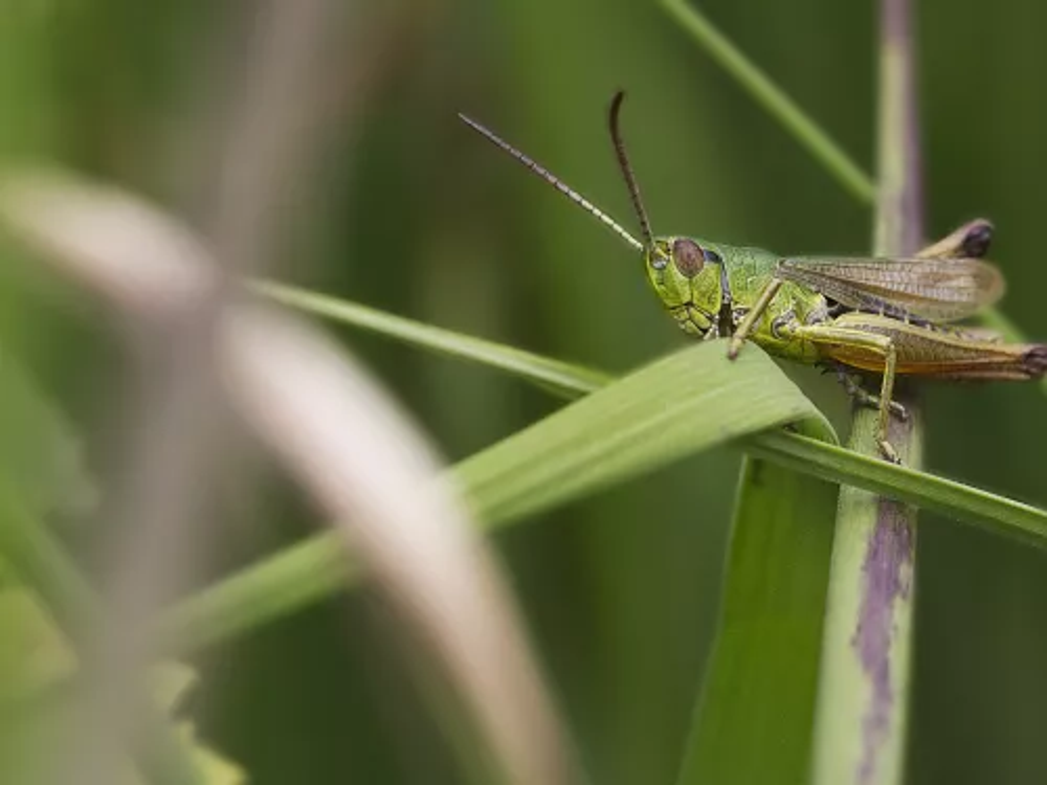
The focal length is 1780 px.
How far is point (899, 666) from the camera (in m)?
0.07
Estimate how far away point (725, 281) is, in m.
0.11
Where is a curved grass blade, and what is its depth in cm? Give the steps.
Location: (541, 469)
Edge pixels: (170, 626), (780, 375)
Apparent size = sqrt((780 - 170)**2 + (626 - 375)**2) = 660 px
Actual size ~ 2.9 cm
Depth = focal length * actual size / apparent size = 1780 * 2.9 / 660 = 7.8 cm
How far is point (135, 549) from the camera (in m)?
0.06
